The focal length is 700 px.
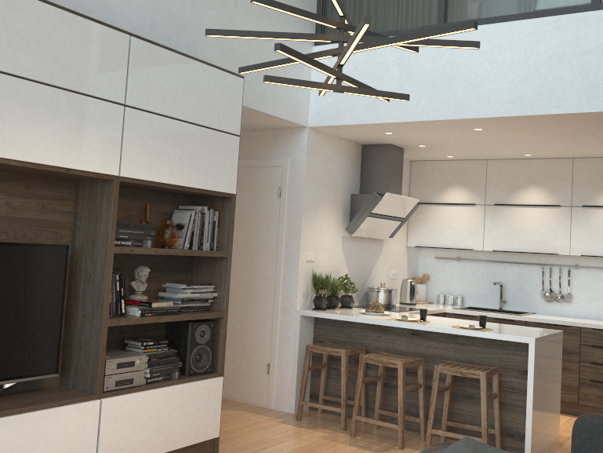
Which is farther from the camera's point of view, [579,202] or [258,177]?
[579,202]

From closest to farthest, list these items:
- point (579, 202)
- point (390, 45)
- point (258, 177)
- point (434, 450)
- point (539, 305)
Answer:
point (390, 45)
point (434, 450)
point (258, 177)
point (579, 202)
point (539, 305)

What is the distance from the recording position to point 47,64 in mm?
3379

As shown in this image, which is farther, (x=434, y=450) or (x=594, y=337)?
(x=594, y=337)

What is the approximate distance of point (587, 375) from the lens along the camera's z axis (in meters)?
6.25

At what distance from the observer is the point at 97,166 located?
3654 millimetres

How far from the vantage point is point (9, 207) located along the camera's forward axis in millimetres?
3612

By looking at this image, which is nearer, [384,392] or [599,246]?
[384,392]

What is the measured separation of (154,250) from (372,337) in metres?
2.32

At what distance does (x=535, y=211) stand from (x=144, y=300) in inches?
167

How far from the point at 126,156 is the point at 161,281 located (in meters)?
1.03

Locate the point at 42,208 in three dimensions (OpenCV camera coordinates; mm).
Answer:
(-1393, -98, 3777)

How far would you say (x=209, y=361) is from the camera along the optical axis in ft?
14.8

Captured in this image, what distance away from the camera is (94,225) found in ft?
12.6

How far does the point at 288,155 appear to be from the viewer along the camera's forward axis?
6.01 metres

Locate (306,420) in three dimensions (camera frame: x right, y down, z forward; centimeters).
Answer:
(4, 154, 562)

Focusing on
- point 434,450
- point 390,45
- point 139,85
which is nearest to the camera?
point 390,45

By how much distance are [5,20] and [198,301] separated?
2054mm

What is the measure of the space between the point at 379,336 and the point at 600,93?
249cm

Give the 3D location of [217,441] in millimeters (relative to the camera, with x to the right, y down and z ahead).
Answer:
(-542, 1389, 4572)

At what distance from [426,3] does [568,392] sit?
12.1 ft

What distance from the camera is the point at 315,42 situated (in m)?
5.94

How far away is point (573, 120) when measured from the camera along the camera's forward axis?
4.94 m
